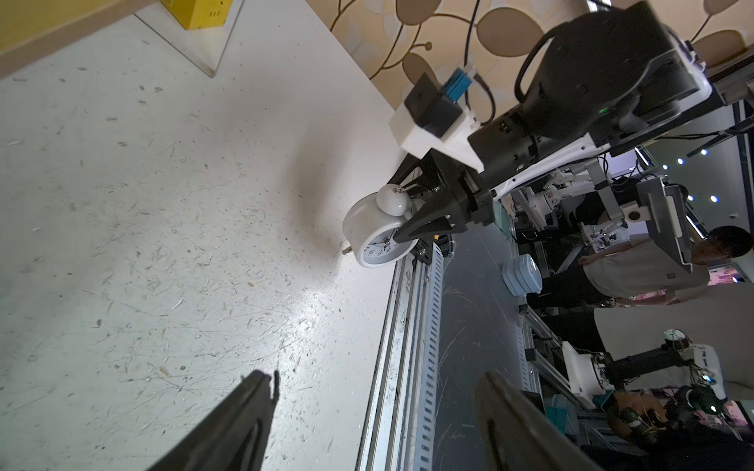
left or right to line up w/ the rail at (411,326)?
Looks like right.
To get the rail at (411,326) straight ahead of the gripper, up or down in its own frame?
Go down.
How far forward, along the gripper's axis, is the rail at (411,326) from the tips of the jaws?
10.1 inches more.
